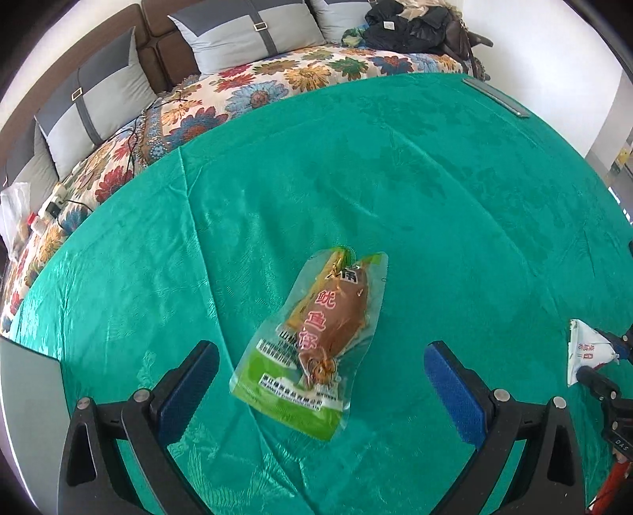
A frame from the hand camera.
### The snack pack at (x=317, y=341) vs the surface at (x=134, y=336): is the first one nearer the camera?
yes

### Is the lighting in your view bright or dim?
Bright

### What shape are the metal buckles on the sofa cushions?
Roughly rectangular

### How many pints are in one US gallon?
8 pints

### I'd like the distance from the camera to the surface at (x=141, y=109). Tell me briefly.
Around 58.1 centimetres.

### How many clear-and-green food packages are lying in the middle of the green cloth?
One

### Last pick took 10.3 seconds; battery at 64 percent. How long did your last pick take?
The last pick took 10.3 seconds.

### How far into the scene is the surface at (x=442, y=245), counting from the camera? Tell me briefly.
Depth: 17.0 centimetres.

